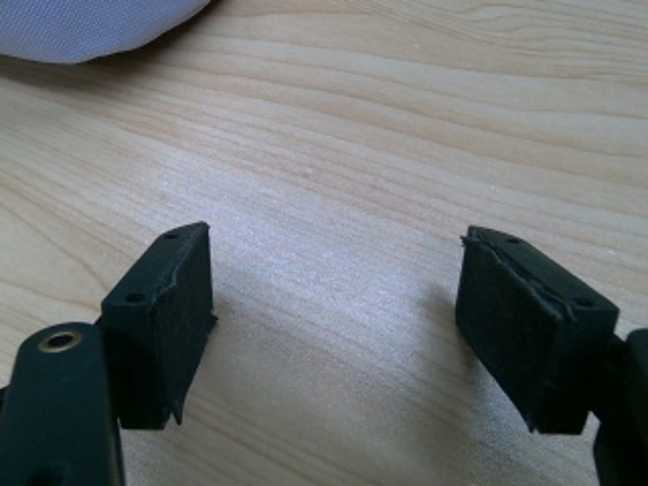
the depth at the case near (53, 25)? Answer in m.
Answer:
0.120 meters
What distance separates point (116, 197) from the camera? Answer in m.
Answer:
0.119 meters
Estimate depth: point (466, 92). Answer in m.
Answer:
0.145 meters
Is it the case that point (446, 286) lies farther from the camera than point (165, 440)? Yes or no?
Answer:
Yes
